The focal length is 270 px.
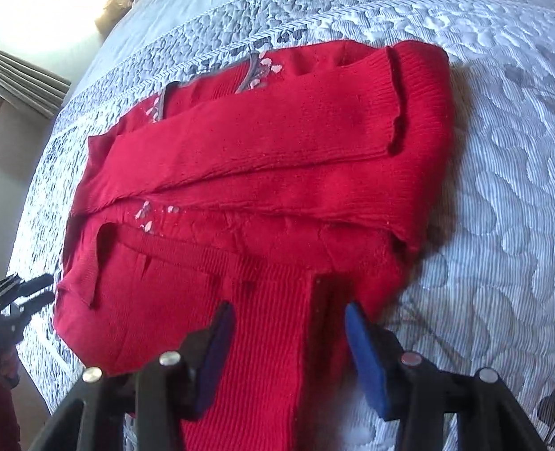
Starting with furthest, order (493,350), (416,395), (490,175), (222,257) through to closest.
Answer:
(222,257), (490,175), (493,350), (416,395)

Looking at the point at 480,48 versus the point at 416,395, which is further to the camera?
the point at 480,48

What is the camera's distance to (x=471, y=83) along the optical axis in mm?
138

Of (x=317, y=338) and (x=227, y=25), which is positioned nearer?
(x=317, y=338)

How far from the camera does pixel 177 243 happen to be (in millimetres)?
223

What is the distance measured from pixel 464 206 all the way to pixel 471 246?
23mm

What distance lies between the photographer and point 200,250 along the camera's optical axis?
0.676 feet

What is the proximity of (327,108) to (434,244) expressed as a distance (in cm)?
12.1

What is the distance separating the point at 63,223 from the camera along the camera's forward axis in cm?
39.2

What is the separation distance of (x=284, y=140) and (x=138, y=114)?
29.4 centimetres

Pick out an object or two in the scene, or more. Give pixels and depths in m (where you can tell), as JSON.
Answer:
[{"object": "grey-trimmed neckline", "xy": [250, 71], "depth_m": 0.256}, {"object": "quilted grey bedspread", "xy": [531, 198]}, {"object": "curtain", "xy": [6, 69]}]

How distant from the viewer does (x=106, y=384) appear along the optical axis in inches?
2.51

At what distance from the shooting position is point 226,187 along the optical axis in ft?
0.68

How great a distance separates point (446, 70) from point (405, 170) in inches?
3.40

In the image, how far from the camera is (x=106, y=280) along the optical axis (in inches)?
10.19

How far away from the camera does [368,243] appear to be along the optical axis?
0.458 feet

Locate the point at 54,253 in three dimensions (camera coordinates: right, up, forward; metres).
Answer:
(-0.412, -0.044, 0.378)

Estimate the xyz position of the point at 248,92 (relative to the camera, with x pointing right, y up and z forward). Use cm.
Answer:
(-2.8, 12.6, 23.8)
